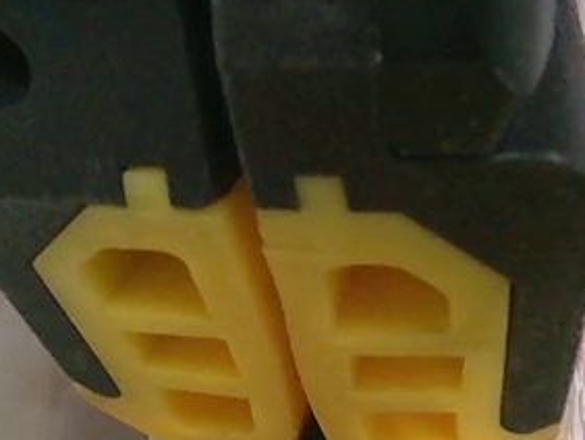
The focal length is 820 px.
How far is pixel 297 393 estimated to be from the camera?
8.7 centimetres

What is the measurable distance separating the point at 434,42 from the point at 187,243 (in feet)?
0.093

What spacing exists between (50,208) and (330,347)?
0.090 ft

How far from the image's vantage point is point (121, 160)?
0.062 meters

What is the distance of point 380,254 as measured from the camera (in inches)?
2.48

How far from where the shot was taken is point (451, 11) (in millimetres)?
46

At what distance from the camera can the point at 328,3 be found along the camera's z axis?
4.8 cm

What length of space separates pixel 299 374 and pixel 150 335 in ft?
0.053

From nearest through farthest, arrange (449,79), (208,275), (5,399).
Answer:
(449,79)
(208,275)
(5,399)

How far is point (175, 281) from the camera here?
7.7cm

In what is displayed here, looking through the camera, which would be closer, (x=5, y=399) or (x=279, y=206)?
(x=279, y=206)

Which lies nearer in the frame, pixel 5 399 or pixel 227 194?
pixel 227 194

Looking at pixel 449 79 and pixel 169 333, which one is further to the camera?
pixel 169 333

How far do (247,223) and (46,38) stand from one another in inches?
0.81

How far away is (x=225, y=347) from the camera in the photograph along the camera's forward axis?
0.275 ft

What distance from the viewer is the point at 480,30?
47 mm

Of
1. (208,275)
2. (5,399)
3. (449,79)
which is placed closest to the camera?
(449,79)

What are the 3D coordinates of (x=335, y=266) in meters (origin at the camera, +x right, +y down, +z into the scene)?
(0.003, 0.004, 0.065)

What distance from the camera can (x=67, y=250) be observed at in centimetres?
7.0

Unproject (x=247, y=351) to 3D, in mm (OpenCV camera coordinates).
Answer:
(-4, 13, 79)

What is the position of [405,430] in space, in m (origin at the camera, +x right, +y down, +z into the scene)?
(0.013, 0.023, 0.089)
